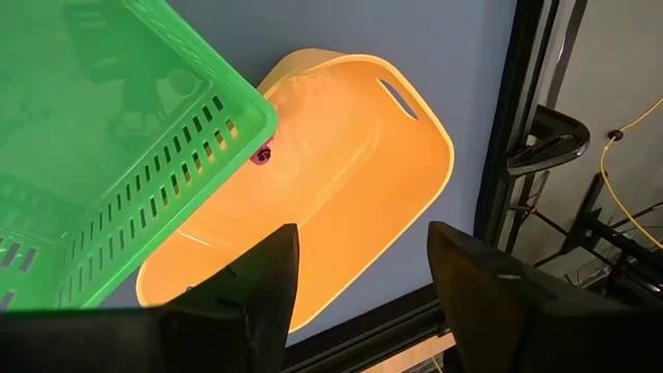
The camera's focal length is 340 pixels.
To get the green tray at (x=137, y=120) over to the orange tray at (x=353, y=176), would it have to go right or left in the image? right
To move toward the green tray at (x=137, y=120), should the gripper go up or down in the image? up
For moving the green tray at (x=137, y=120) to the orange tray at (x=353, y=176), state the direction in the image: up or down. down
